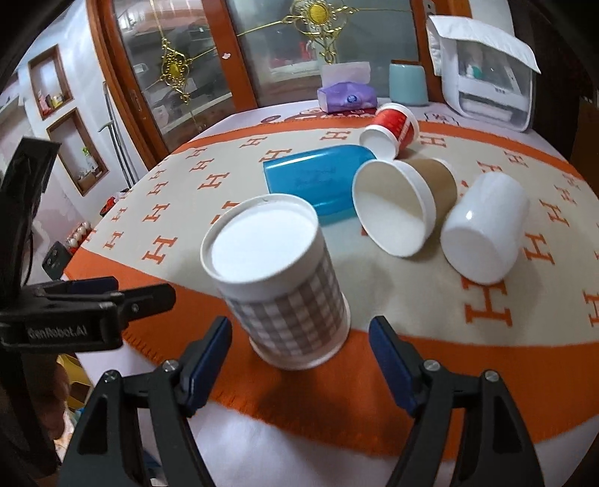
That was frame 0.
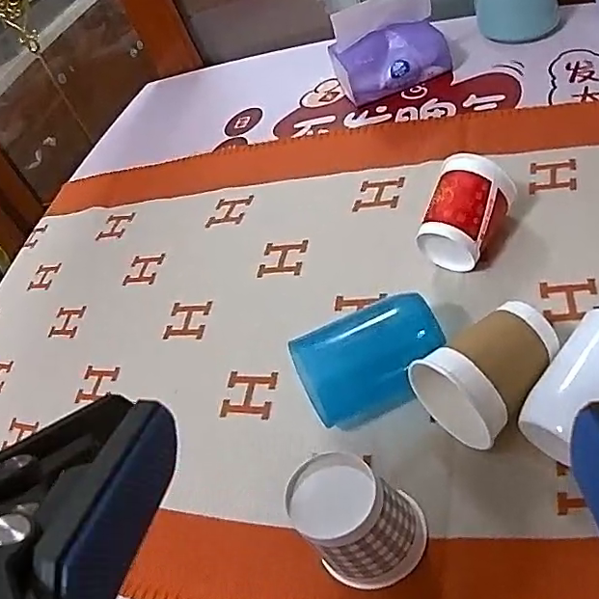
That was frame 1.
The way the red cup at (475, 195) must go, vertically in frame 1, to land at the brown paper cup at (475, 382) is down.
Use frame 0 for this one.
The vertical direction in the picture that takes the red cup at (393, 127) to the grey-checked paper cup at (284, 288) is down.
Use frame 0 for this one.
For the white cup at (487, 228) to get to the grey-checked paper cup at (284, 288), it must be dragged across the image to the left.
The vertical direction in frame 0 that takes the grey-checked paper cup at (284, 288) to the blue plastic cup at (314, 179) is up.
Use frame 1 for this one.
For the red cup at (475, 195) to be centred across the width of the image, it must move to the left.
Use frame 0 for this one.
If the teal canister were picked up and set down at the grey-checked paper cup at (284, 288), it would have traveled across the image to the left.
